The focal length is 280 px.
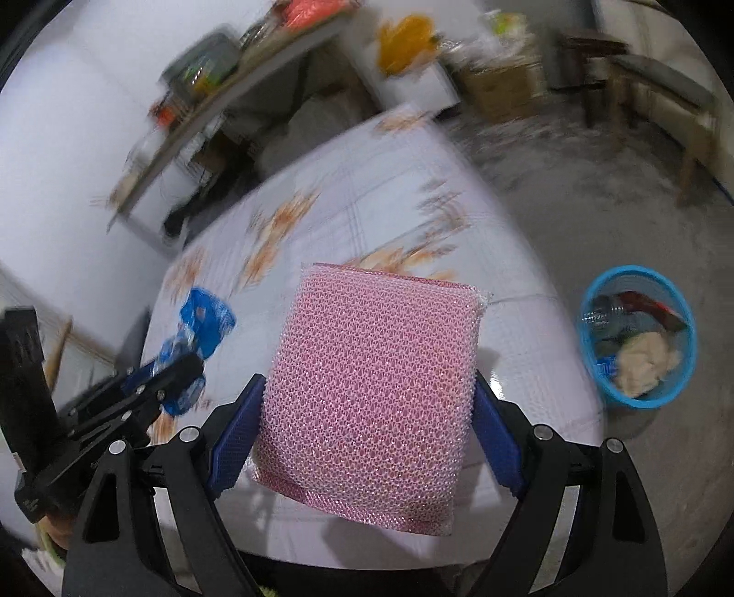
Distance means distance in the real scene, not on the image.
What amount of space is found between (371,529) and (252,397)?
0.399 ft

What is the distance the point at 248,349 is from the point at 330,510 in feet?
0.73

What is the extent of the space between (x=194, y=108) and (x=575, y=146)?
1.36 m

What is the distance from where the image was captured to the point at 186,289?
0.47 meters

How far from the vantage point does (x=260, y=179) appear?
1080mm

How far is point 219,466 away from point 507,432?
0.281 ft

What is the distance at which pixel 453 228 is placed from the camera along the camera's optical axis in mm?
226

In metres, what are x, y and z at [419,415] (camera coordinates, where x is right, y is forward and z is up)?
(0.019, 0.091, -0.039)

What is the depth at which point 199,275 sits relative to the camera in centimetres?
46.5

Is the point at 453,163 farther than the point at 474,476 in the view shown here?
Yes

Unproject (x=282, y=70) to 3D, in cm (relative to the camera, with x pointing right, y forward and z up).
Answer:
(-46.4, 116.3, 133.2)

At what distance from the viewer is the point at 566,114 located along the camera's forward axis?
0.85 m

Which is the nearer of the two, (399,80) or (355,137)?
(355,137)

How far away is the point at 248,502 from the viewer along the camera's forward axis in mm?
181

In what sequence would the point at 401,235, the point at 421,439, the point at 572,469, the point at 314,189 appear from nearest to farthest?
the point at 572,469, the point at 421,439, the point at 401,235, the point at 314,189

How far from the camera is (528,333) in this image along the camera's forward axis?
0.520 feet

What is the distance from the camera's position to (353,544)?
13.2cm

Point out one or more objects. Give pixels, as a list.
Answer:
- pink mesh sponge [374,395]
- blue bin [597,368]
